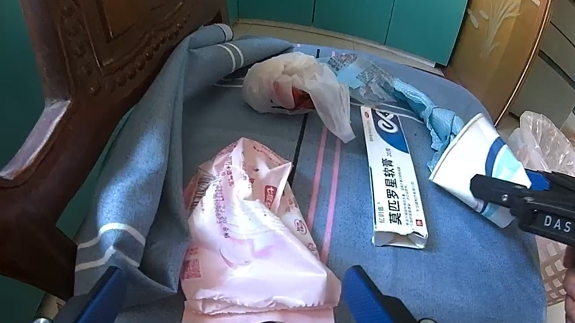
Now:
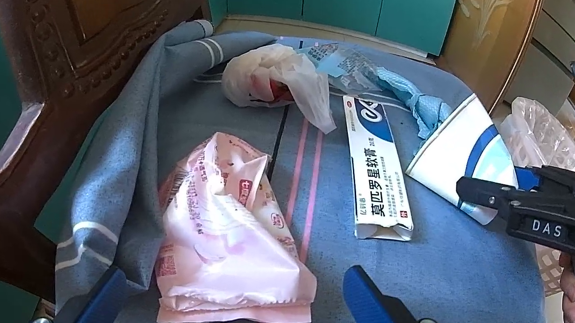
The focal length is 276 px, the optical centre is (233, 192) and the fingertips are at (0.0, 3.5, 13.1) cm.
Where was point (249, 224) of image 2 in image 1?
[279, 229]
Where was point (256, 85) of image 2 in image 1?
[278, 92]
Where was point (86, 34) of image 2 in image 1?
[113, 32]
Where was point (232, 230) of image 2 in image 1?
[260, 235]
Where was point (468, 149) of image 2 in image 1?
[482, 159]
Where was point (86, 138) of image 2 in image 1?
[110, 138]
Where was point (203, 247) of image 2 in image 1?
[229, 251]
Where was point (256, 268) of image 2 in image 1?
[284, 272]
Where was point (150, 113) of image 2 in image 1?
[175, 116]
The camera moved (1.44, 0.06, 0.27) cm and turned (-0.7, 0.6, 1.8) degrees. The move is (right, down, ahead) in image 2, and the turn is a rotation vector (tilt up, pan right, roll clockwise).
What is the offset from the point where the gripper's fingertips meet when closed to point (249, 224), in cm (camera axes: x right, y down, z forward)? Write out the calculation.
Match in image 1: (279, 229)
Lens distortion: small
With the camera's turn undone = (279, 229) rotated by (0.7, -0.6, -1.8) degrees = (277, 224)
Disparity in x = 277 - 249 = 28 px
Pixels from centre = 277 - 233 = 44 px
Depth = (focal length · move right - pixels from centre · move ahead) / disparity = (276 · 1.44 - 44 · 0.27) / 28 = (397.44 - 11.88) / 28 = 385.56 / 28 = 13.8 cm
Right of the camera = (x - centre x) · depth / focal length = (249 - 233) · 13.8 / 276 = 0.8 cm
Down from the camera = (y - centre y) · depth / focal length = (224 - 192) · 13.8 / 276 = 1.6 cm
Offset = (right, down, depth) - fingertips = (0.8, 1.6, 13.8) - (0.0, 3.5, 13.1) = (0.8, -1.9, 0.7) cm
Between the fingers? maybe
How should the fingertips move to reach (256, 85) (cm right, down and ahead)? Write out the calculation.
Match in image 1: (278, 92)
Lens distortion: too large to triangulate
Depth ≈ 22.2 cm
Right of the camera ≈ 1.9 cm
Down from the camera ≈ -9.1 cm
Offset = (right, down, depth) - fingertips = (1.9, -9.1, 22.2) - (0.0, 3.5, 13.1) = (1.9, -12.6, 9.1) cm
Between the fingers? no
